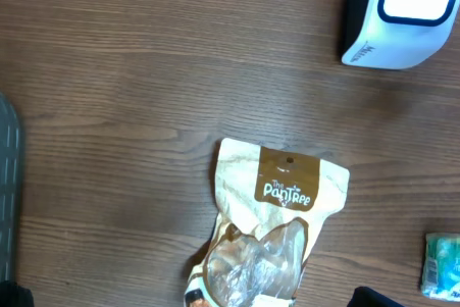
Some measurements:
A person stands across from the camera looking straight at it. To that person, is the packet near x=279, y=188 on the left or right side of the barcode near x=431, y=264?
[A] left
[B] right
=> [B]
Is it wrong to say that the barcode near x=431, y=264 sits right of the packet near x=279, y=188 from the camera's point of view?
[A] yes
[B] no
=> [B]
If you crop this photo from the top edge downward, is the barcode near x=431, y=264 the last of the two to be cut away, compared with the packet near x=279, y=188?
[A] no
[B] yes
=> [B]
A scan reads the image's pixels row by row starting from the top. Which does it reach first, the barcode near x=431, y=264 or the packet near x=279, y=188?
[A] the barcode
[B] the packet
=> [B]
